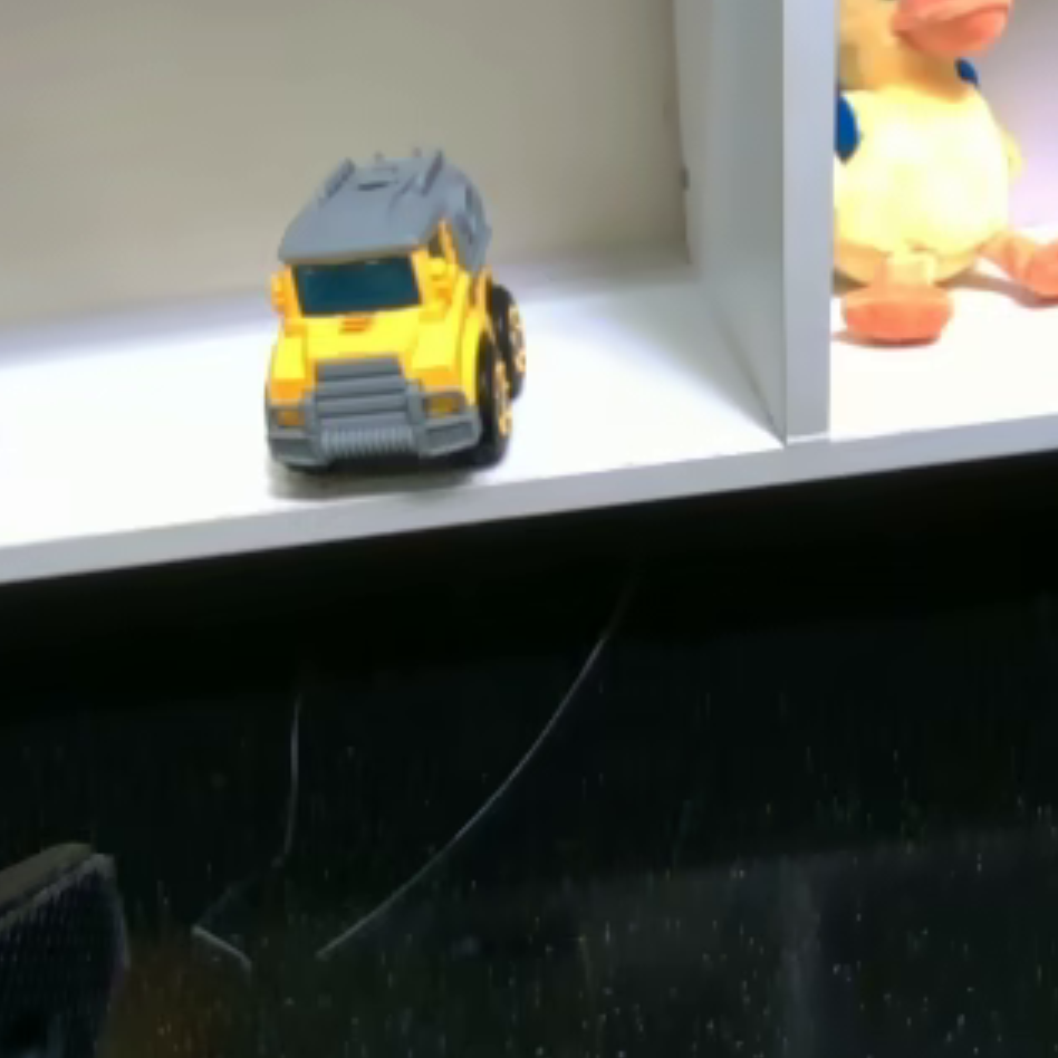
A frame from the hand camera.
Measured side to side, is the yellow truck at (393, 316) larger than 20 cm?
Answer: No
